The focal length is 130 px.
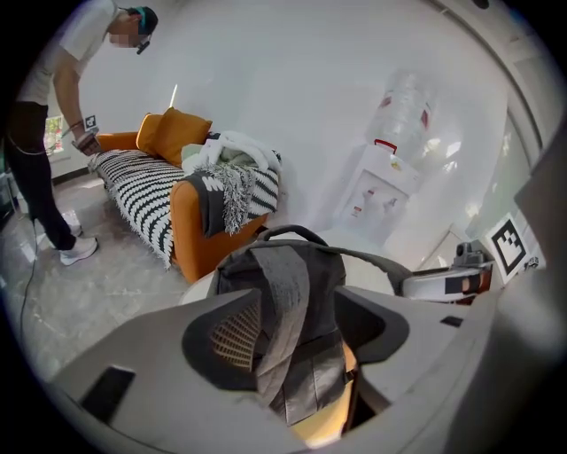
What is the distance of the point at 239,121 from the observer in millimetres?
738

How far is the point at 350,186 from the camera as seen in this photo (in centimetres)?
48.6

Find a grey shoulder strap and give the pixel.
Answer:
(285, 310)

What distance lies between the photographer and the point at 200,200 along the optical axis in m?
0.282

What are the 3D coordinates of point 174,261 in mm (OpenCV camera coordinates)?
(-404, 131, 375)

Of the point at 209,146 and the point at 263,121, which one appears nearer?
the point at 209,146

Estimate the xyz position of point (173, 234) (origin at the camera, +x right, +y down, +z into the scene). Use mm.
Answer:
(-331, 31, 307)

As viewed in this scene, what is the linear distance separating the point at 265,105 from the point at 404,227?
1.227 meters

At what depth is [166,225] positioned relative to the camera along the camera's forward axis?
0.337m

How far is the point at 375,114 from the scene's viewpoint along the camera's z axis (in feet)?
1.466

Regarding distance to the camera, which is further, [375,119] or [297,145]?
[297,145]

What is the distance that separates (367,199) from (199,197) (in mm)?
569

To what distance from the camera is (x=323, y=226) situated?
89.9cm

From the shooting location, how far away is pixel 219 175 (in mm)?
327

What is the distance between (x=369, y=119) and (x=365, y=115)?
0.105 ft

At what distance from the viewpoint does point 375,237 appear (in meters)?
0.549

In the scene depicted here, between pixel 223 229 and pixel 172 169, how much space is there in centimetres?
66.5

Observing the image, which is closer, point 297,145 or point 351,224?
point 351,224

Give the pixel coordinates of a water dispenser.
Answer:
[391,168]
